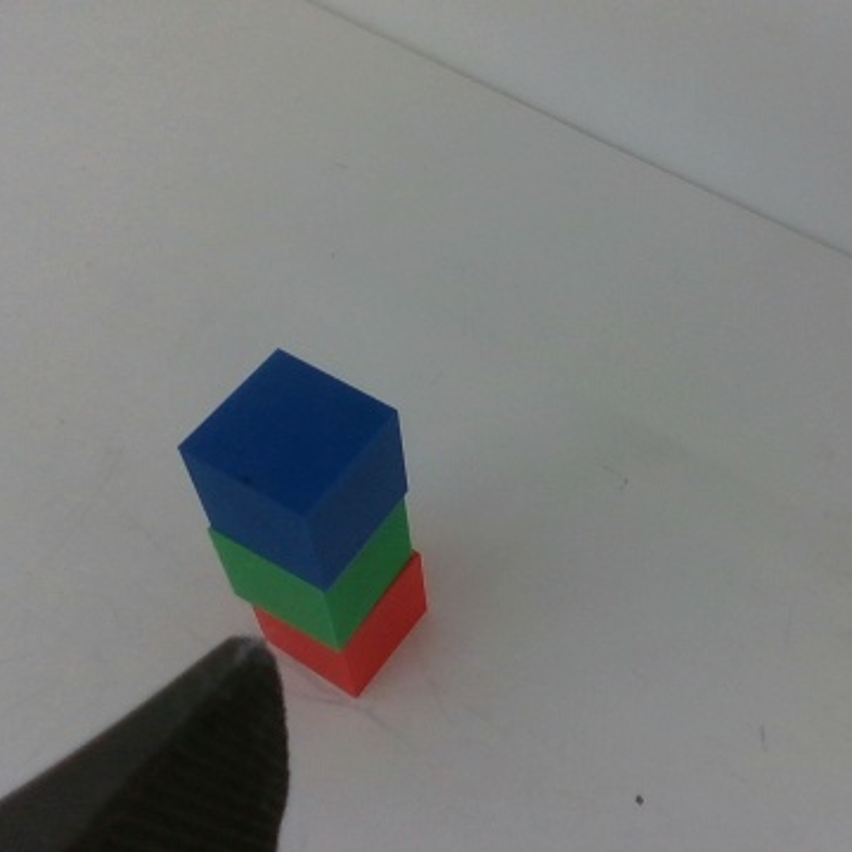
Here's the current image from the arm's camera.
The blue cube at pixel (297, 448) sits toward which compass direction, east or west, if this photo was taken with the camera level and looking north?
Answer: west
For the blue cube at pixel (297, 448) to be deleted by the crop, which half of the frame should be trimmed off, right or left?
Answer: left
